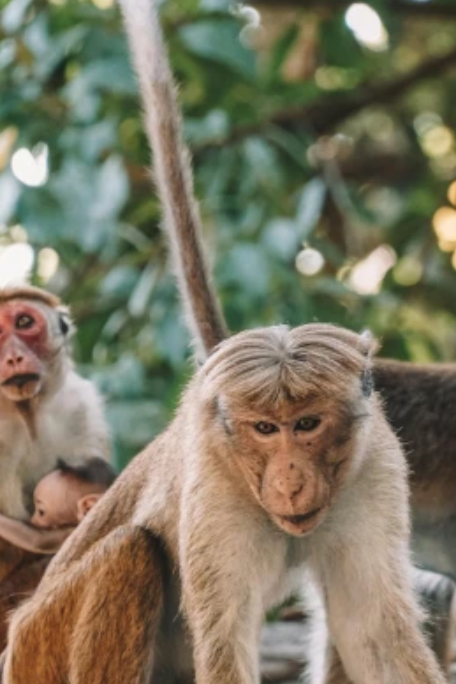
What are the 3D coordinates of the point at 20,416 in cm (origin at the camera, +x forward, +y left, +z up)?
(570, 72, -26)

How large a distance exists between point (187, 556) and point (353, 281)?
7781mm

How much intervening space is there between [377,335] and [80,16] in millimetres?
1938

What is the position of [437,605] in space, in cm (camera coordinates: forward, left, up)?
(560, -72, -90)

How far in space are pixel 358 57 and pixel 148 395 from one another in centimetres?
233

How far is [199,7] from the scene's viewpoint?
7337 mm

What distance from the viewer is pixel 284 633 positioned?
7.57m

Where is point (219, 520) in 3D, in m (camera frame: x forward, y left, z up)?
(4.01, 0.02, -0.44)

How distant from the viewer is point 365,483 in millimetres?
4132

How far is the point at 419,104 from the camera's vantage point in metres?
13.8

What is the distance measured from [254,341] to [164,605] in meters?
0.94

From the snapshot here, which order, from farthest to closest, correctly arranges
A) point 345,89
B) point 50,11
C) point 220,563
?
point 345,89 → point 50,11 → point 220,563

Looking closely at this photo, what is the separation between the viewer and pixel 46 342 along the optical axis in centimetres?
574

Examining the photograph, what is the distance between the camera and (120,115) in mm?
7839

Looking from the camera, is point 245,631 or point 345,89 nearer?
point 245,631

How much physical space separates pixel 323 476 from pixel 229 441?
251mm

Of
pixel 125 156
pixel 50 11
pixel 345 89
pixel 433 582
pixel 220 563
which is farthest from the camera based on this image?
pixel 345 89

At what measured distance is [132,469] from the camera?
4791 mm

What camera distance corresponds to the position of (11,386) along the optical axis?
220 inches

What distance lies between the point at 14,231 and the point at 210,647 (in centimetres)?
398

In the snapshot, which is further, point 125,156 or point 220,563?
point 125,156

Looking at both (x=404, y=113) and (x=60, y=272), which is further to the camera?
(x=404, y=113)

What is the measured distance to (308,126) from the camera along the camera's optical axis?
10009 mm
